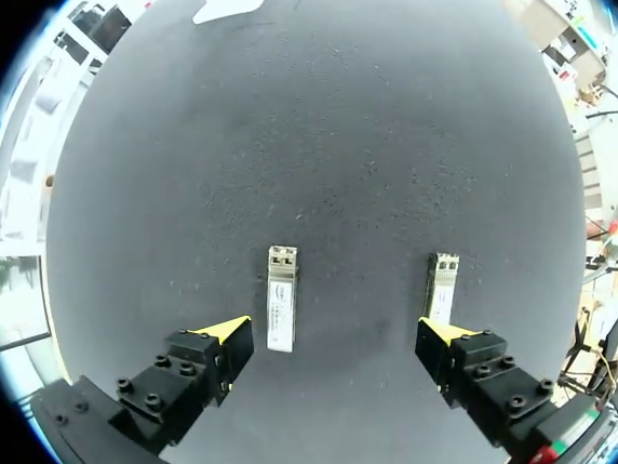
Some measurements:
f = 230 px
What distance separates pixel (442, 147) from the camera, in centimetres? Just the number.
11.2
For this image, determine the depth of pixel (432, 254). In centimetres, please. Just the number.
10.7
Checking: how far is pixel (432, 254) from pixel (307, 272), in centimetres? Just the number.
6.7
